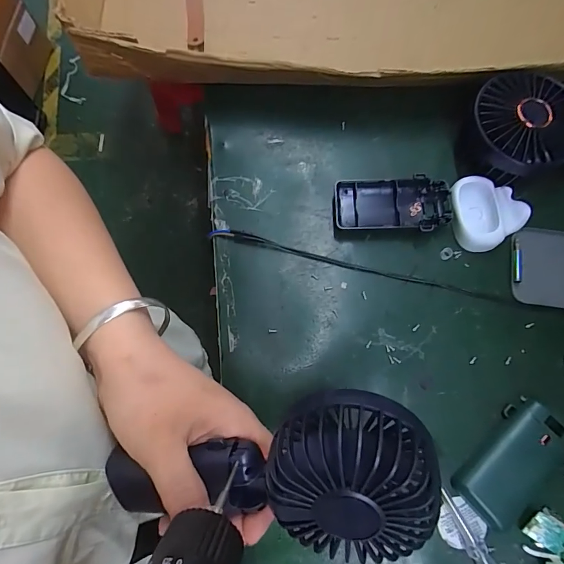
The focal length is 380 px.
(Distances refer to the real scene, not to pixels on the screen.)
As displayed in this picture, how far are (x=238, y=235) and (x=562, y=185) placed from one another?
0.912 feet

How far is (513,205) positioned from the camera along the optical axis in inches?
12.66

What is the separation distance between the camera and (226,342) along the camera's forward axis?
303 millimetres

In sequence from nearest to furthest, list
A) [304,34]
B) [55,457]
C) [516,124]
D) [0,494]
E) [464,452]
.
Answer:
[0,494]
[55,457]
[464,452]
[516,124]
[304,34]

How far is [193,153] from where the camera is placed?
1.174 m

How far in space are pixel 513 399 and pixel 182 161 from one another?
110.0 centimetres

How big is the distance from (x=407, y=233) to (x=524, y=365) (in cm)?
13.8

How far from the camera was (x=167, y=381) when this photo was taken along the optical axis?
21.4 centimetres

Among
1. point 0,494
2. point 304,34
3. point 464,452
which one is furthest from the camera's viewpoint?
point 304,34

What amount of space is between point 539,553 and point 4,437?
0.336 meters

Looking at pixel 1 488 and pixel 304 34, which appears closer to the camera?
pixel 1 488

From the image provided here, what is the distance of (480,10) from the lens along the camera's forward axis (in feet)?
1.593

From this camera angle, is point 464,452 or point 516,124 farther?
point 516,124

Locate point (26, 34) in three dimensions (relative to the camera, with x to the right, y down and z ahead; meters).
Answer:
(-0.737, -0.713, 1.138)

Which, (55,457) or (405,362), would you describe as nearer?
(55,457)

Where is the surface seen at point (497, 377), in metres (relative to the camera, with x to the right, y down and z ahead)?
(0.166, 0.074, 0.291)

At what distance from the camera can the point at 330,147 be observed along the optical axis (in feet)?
1.151

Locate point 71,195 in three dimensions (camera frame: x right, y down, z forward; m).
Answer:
(-0.168, -0.069, 0.309)

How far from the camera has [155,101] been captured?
1168 millimetres

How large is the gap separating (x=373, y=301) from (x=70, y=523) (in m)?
0.249

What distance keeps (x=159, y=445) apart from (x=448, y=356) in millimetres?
220

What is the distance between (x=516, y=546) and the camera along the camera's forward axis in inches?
10.08

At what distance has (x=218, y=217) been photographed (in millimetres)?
334
